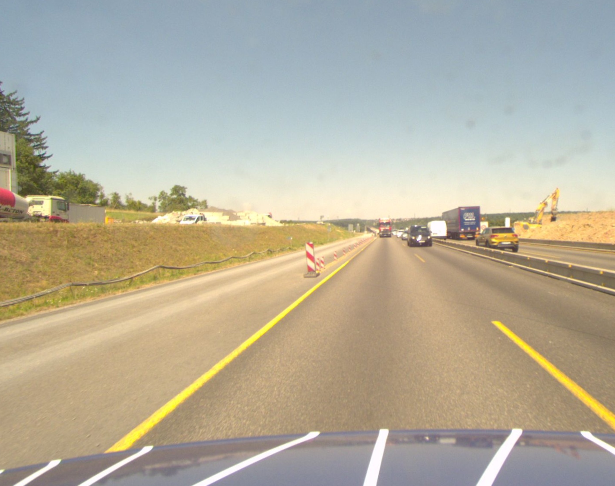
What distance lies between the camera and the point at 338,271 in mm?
16260

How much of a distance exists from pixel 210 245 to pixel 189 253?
3866mm

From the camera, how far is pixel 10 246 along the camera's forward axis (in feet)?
53.1

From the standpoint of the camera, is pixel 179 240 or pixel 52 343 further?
pixel 179 240

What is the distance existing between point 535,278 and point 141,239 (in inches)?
781

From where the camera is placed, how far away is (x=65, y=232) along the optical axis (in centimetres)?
1942

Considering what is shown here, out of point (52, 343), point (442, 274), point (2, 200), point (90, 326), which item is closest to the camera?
point (52, 343)

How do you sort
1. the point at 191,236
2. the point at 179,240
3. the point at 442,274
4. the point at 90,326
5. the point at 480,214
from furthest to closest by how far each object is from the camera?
1. the point at 480,214
2. the point at 191,236
3. the point at 179,240
4. the point at 442,274
5. the point at 90,326

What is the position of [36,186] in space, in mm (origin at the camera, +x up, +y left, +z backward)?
(9119, 41507, -72351)

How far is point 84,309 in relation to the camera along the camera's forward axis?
10848 mm

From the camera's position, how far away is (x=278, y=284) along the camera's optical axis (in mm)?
13023

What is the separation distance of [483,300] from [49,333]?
858 centimetres

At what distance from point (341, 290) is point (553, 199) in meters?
59.9

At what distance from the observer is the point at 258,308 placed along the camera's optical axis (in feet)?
30.6

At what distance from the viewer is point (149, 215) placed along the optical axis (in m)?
75.4

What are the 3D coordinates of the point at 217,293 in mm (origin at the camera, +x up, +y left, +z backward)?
(-1434, 2410, -12055)

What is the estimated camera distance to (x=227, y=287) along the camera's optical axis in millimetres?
13166

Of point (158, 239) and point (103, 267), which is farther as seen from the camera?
point (158, 239)

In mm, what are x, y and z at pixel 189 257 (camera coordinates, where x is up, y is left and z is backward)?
(-831, 6409, -24637)

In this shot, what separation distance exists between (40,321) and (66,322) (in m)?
0.89

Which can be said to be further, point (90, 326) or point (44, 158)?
point (44, 158)

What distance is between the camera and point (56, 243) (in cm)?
1821

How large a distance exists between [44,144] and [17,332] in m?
86.6
